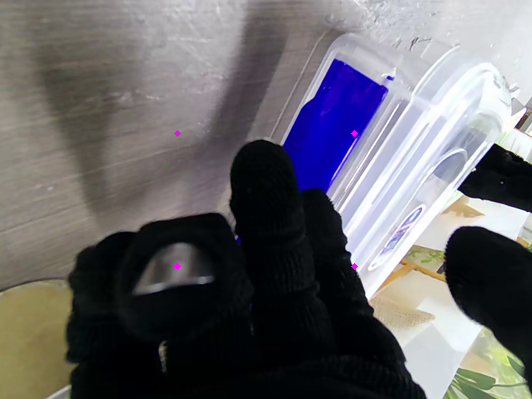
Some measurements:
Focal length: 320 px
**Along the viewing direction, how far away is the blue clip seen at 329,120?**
Approx. 5.8 in

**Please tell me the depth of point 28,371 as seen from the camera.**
Approx. 4.2 in

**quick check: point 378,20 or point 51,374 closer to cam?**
Point 51,374

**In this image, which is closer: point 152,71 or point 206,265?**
Point 206,265

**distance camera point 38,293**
Approx. 5.1 in

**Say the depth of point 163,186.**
Approx. 5.9 in

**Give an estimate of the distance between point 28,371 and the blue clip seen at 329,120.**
Approx. 5.9 in

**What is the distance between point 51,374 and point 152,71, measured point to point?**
Approx. 4.3 in

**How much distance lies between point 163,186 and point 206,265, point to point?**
Approx. 3.4 in

